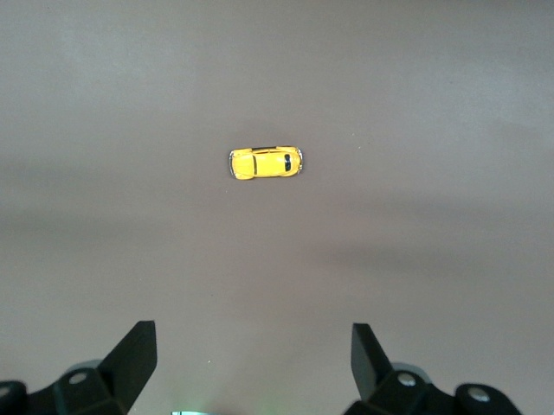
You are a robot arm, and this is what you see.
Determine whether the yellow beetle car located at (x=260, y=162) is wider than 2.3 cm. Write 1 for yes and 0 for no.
1
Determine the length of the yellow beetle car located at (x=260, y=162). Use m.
Best guess, 0.112 m.
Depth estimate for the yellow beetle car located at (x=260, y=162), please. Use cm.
Somewhere near 49.8 cm.
